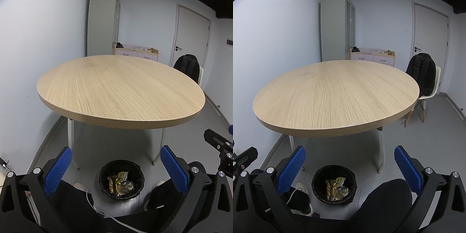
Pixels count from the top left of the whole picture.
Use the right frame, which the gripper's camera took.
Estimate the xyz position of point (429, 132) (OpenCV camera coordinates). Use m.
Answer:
(1.030, 0.208, 1.131)

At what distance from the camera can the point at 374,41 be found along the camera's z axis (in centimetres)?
185.3

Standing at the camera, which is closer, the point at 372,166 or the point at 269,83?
the point at 269,83

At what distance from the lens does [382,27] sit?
1.615 m

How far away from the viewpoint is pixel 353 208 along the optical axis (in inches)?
23.00

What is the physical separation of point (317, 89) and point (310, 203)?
30.85 inches

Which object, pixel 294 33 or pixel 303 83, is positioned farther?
pixel 294 33

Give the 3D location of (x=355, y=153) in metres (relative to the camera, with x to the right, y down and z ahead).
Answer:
(0.053, 0.343, 0.977)

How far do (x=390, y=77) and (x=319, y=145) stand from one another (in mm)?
900

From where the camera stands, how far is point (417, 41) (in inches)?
62.17

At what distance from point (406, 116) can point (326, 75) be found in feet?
4.278

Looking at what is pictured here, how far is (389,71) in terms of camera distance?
0.553 metres

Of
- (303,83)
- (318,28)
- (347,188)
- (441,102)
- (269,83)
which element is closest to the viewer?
(303,83)

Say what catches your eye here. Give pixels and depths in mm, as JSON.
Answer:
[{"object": "door", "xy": [430, 47], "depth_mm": 1532}, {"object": "black backpack", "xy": [421, 73], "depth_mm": 879}, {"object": "white chair", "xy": [426, 96], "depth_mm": 958}, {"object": "pink dresser", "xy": [373, 55], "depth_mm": 1666}]

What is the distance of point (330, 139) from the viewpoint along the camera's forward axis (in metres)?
1.126

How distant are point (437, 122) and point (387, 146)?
1006 mm

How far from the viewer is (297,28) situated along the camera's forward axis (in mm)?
870

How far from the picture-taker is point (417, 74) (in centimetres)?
92.5
